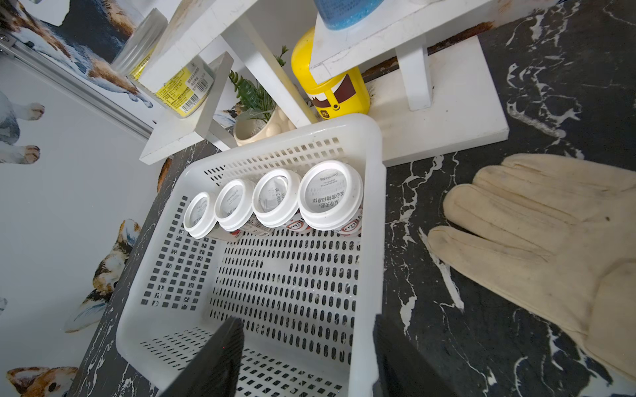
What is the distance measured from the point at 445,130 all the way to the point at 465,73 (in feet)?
0.26

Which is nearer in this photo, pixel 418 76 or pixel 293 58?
pixel 418 76

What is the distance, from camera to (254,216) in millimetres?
316

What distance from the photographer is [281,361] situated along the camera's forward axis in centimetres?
25.6

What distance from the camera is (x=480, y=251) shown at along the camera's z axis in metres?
0.20

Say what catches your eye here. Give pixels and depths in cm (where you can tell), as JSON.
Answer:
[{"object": "yellow bottle", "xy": [331, 86]}, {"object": "cream glove", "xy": [550, 240], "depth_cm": 18.3}]

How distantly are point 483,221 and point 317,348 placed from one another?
212mm

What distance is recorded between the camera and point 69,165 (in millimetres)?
595

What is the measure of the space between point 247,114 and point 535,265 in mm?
369

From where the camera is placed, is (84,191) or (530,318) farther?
(84,191)

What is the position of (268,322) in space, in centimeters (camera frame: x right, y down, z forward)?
(-5.2, 15.1, 29.7)

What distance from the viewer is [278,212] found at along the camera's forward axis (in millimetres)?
255

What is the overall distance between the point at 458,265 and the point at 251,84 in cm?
34.8

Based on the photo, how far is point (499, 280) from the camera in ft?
0.62

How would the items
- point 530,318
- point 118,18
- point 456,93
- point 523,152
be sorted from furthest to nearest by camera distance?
point 118,18 > point 456,93 > point 523,152 > point 530,318

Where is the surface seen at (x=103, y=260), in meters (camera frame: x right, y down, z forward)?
(-0.585, 0.160, 0.635)

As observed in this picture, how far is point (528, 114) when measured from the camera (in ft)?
0.77

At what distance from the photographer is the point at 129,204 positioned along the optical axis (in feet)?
2.29
